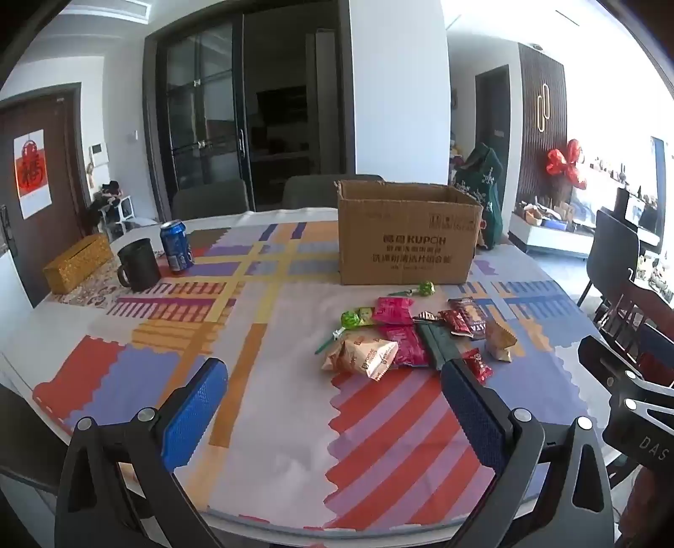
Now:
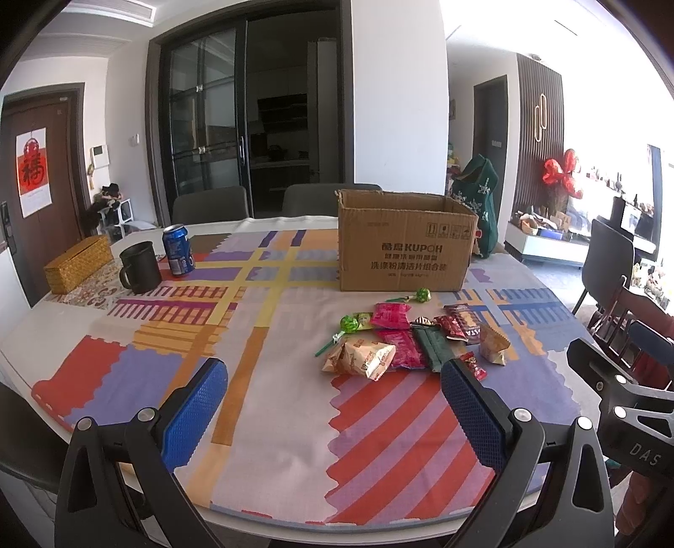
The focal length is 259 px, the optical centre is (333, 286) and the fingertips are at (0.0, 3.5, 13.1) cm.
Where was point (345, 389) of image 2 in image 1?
[345, 388]
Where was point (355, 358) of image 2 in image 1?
[356, 357]
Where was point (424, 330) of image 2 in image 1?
[428, 325]
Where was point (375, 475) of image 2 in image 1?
[376, 478]
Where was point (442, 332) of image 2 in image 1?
[446, 328]
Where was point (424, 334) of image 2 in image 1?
[428, 329]
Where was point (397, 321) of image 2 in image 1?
[400, 316]
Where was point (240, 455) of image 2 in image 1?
[238, 458]
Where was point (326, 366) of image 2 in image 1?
[326, 364]
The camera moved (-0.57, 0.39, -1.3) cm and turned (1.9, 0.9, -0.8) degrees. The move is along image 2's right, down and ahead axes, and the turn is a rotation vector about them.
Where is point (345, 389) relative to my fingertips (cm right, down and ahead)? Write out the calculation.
Same point in image 1: (345, 388)
Lens distortion: small
Corrected for the turn = (345, 388) rotated by (-1.9, -0.9, 0.8) degrees = (340, 398)
Parallax in y = 398 − 389 = 9 px, too small to triangulate
Depth by eye ≈ 27.9 cm
Right of the camera ≈ 1.3 cm
Down from the camera ≈ 11.7 cm
Offset = (right, down, depth) − fingertips = (1.3, 11.7, 27.9) − (0.0, 3.5, 13.1) = (1.3, 8.2, 14.8) cm
Would closing now pinch that exact spot? no
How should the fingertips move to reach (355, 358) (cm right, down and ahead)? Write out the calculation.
Same point in image 1: (356, 357)
Lens distortion: small
Corrected for the turn = (356, 357) rotated by (-1.9, -0.9, 0.8) degrees = (351, 367)
Parallax in y = 367 − 358 = 9 px, too small to triangulate
Depth by eye ≈ 27.1 cm
Right of the camera ≈ 2.3 cm
Down from the camera ≈ 7.8 cm
Offset = (right, down, depth) − fingertips = (2.3, 7.8, 27.1) − (0.0, 3.5, 13.1) = (2.3, 4.3, 14.0) cm
Would closing now pinch that exact spot? no
